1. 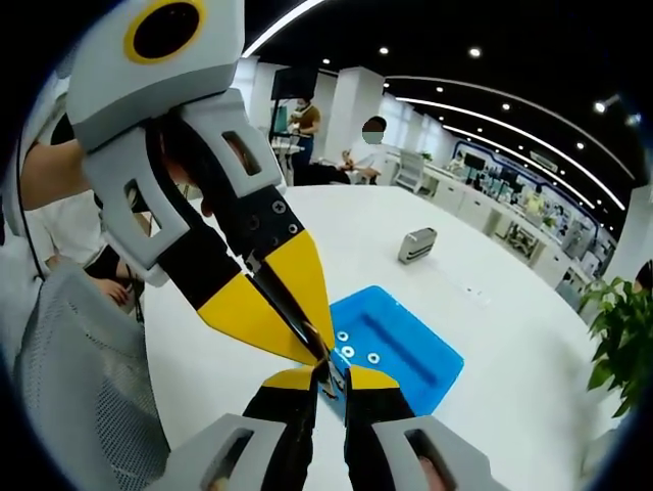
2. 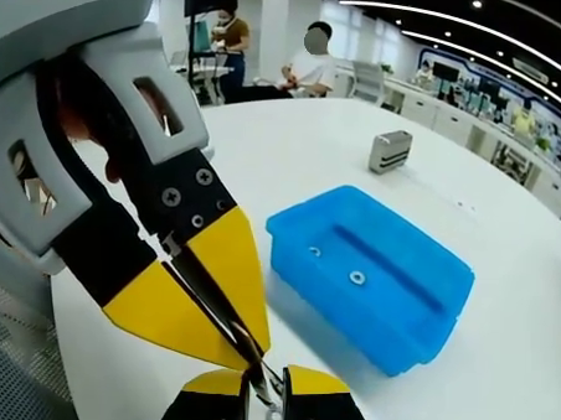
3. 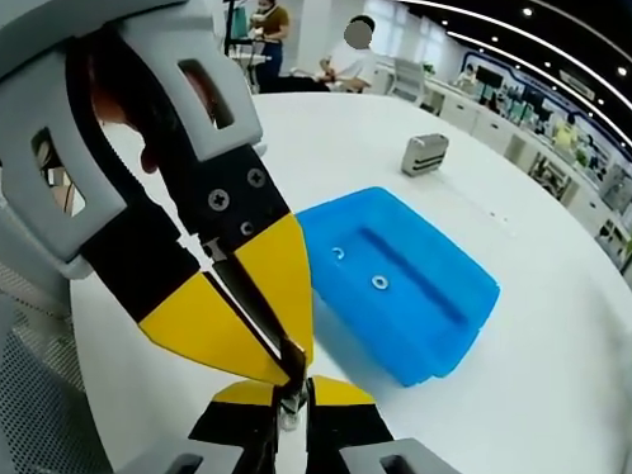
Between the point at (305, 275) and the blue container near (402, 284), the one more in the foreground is the point at (305, 275).
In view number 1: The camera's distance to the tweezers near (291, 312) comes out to 3.4in.
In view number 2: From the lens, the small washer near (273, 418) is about 5.3in away.
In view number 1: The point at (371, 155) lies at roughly 75.0in from the camera.
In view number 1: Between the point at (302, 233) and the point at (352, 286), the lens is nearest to the point at (302, 233).
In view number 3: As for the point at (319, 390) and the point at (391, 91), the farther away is the point at (391, 91).
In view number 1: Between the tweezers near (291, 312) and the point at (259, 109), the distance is 166.7in.
